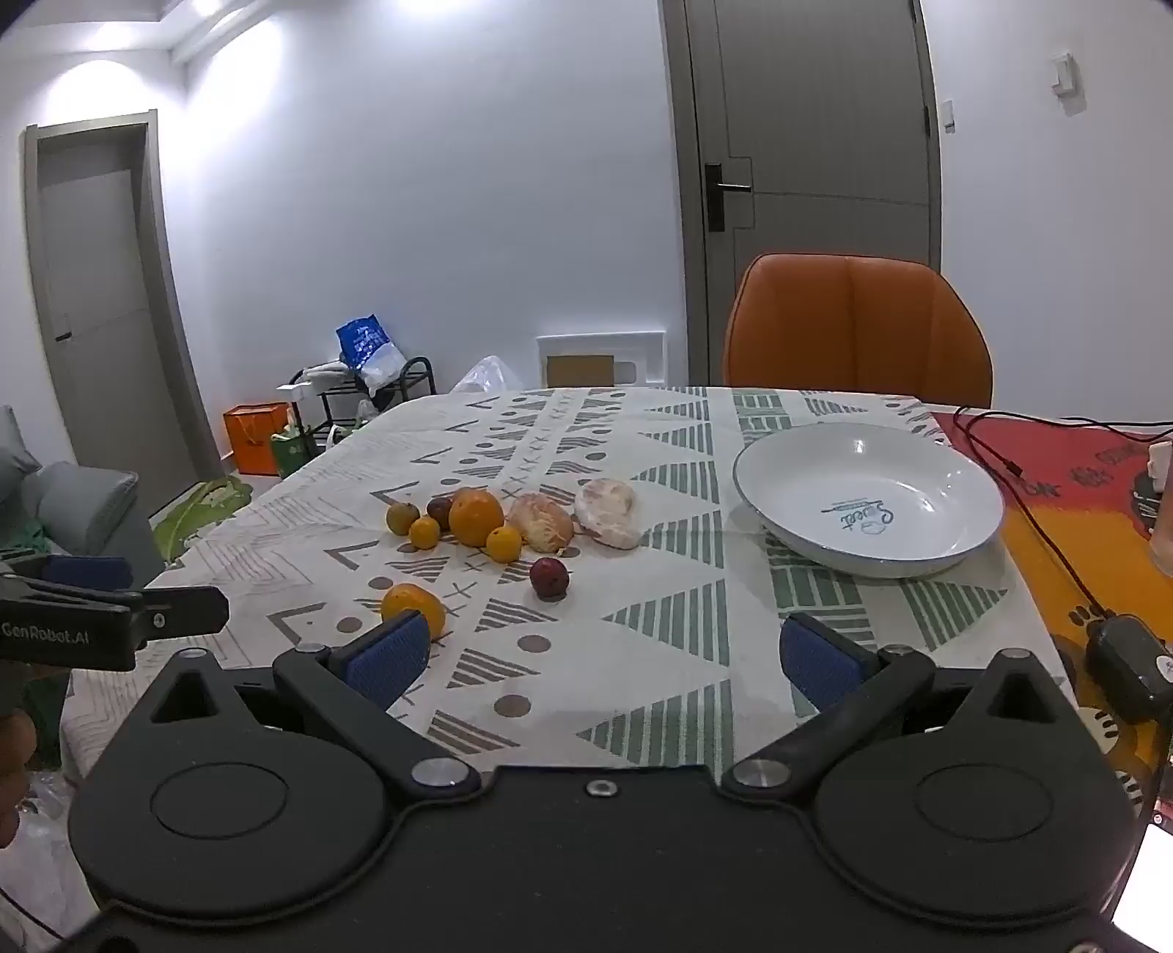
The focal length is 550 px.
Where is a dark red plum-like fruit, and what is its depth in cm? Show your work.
Position in the image: (548, 578)
Endpoints: (549, 557), (549, 602)
Apparent size = 602 − 557 = 45 px
Actual size ≈ 2.8 cm
Distance from the camera = focal length × actual size / apparent size = 550 × 2.8 / 45 = 34.2 cm
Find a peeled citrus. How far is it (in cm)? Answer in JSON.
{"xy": [541, 523], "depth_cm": 39.5}
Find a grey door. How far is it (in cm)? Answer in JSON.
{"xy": [814, 147], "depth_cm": 142.8}
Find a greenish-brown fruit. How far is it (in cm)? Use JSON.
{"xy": [402, 517], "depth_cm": 41.4}
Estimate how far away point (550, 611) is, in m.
0.327
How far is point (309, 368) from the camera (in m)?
2.181
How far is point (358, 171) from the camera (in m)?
1.750
